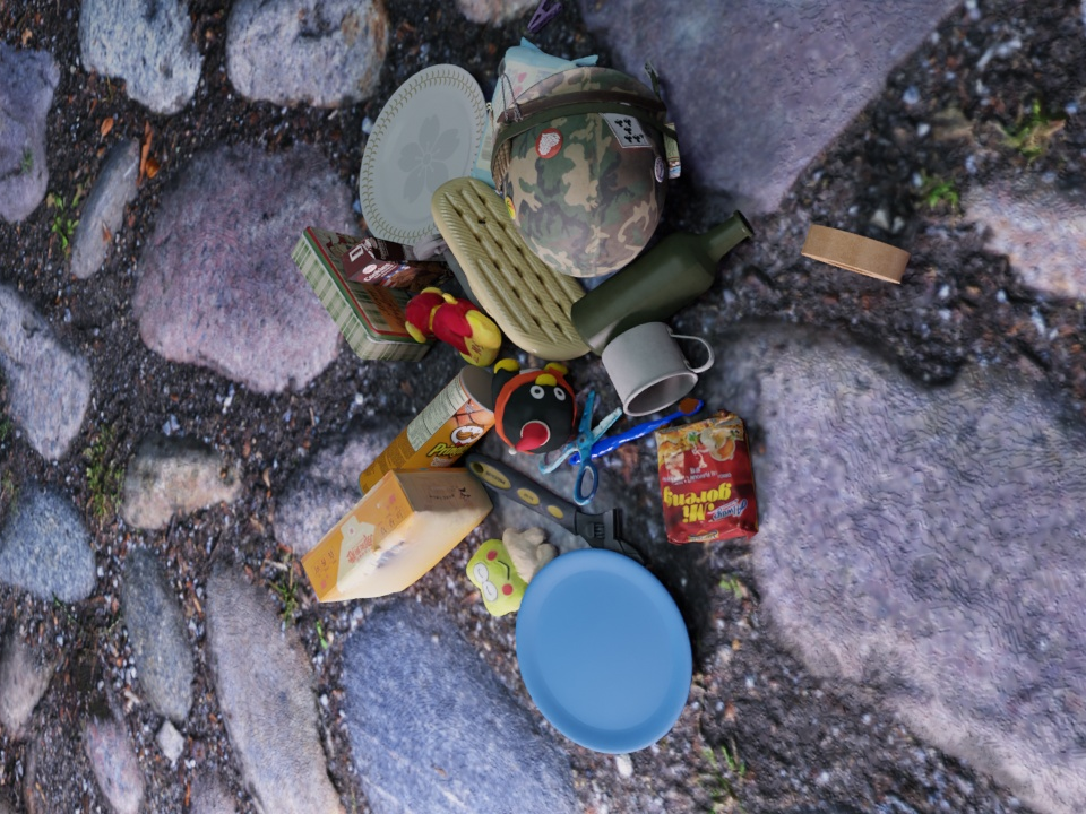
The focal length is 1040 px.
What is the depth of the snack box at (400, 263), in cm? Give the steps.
Opposite edges: (342, 255), (445, 272)
True span across the line of sight ~ 12.9 cm
Span in the image = sqrt((445 - 342)**2 + (272 - 255)**2) = 104 px
Depth = focal length * true span / span in the image = 1040 * 12.9 / 104 = 129.0 cm
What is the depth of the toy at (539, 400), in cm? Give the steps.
Opposite edges: (546, 364), (546, 453)
True span across the line of sight ~ 9.9 cm
Span in the image = 453 - 364 = 89 px
Depth = focal length * true span / span in the image = 1040 * 9.9 / 89 = 115.7 cm
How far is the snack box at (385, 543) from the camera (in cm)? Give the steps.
Opposite edges: (322, 602), (465, 469)
True span across the line of sight ~ 23.7 cm
Span in the image = sqrt((465 - 322)**2 + (602 - 469)**2) = 195 px
Depth = focal length * true span / span in the image = 1040 * 23.7 / 195 = 126.4 cm
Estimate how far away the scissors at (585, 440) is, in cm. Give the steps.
Opposite edges: (596, 391), (541, 473)
True span across the line of sight ~ 11.1 cm
Span in the image = sqrt((596 - 541)**2 + (473 - 391)**2) = 99 px
Depth = focal length * true span / span in the image = 1040 * 11.1 / 99 = 116.6 cm
